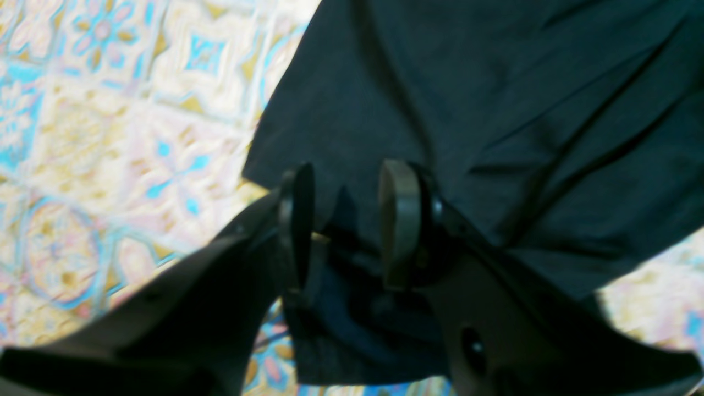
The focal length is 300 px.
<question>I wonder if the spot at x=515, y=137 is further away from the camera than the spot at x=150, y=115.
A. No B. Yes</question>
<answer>A. No</answer>
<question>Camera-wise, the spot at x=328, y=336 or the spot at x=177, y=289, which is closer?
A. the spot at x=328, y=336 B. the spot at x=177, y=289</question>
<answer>B. the spot at x=177, y=289</answer>
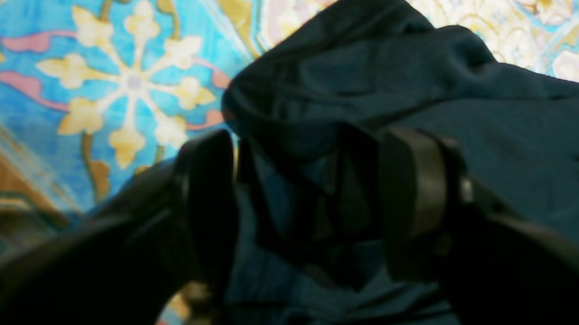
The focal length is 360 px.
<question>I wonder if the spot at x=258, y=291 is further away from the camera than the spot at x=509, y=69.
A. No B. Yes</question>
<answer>A. No</answer>
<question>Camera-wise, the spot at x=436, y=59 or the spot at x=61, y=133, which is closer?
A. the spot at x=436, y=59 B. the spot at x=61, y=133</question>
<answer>B. the spot at x=61, y=133</answer>
